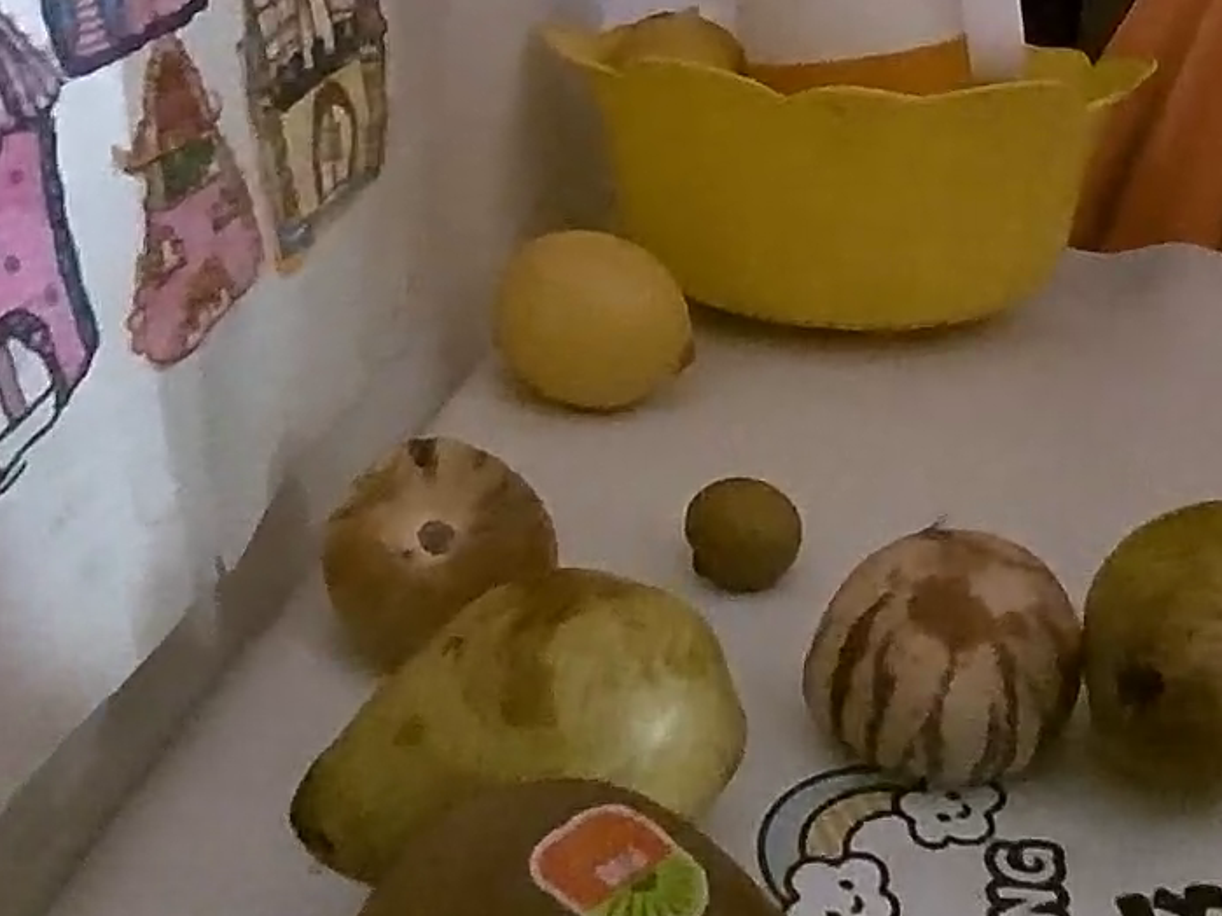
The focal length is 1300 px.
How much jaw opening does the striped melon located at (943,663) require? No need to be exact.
49 mm
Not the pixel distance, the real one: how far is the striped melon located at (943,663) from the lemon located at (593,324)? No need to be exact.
190 mm
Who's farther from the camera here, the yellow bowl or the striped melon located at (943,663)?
The yellow bowl
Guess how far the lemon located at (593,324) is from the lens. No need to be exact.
372 mm
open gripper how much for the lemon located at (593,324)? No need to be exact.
58 mm
